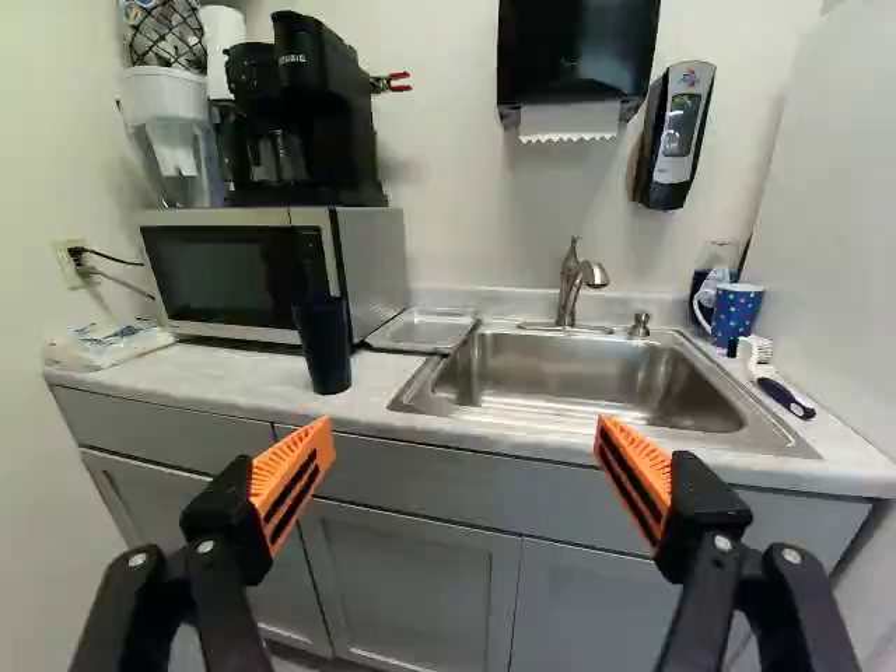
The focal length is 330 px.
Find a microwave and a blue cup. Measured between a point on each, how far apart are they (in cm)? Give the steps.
Microwave: at (231, 269), depth ≈ 72.7 cm
Blue cup: at (738, 300), depth ≈ 74.3 cm
Offset in the image plane ≈ 112.7 cm
Depth offset = 74.3 − 72.7 = 1.6 cm
Total distance = √(offset in the image plane² + depth offset²) = √(112.7² + 1.6²) = 112.7 cm
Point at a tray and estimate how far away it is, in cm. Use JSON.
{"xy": [422, 329], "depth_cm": 94.8}
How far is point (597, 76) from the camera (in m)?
0.628
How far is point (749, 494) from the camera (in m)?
0.449
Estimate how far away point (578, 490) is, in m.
0.504
